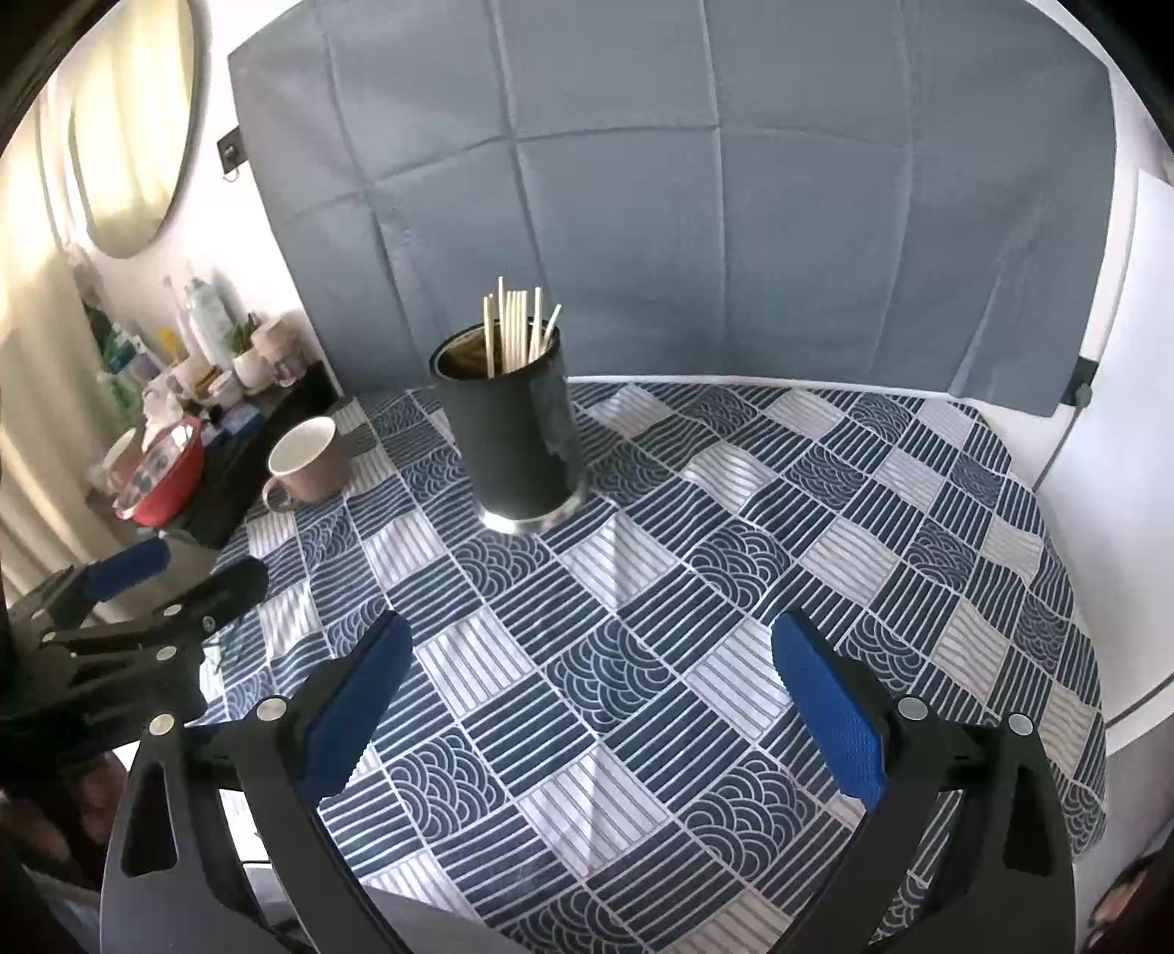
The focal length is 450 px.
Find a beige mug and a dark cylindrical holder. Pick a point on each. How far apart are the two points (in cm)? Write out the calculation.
Beige mug: pixel (312, 472), depth ≈ 44.1 cm
Dark cylindrical holder: pixel (511, 425), depth ≈ 33.9 cm
Gap across the image ≈ 25.2 cm
Depth gap = 44.1 - 33.9 = 10.2 cm
Distance = √(gap across the image² + depth gap²) = √(25.2² + 10.2²) = 27.2 cm
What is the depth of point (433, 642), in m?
0.345
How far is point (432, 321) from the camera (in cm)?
54.3
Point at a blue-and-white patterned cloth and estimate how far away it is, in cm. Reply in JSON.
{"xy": [593, 763], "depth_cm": 26.7}
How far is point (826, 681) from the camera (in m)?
0.082
